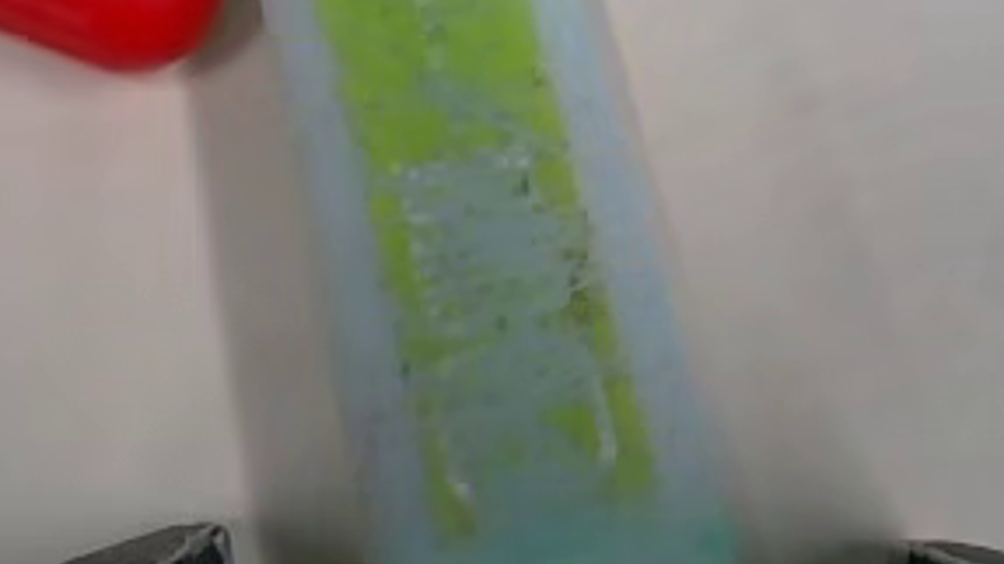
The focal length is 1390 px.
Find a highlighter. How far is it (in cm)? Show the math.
Location: (529, 499)
Edges: (370, 515), (706, 431)
Apparent size = √((706 - 370)² + (515 - 431)²) = 346 px
Actual size ≈ 2.4 cm
Distance = focal length × actual size / apparent size = 1390 × 2.4 / 346 = 9.6 cm
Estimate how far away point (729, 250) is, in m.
0.11
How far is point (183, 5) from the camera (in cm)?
11.0
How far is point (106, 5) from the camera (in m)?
0.11
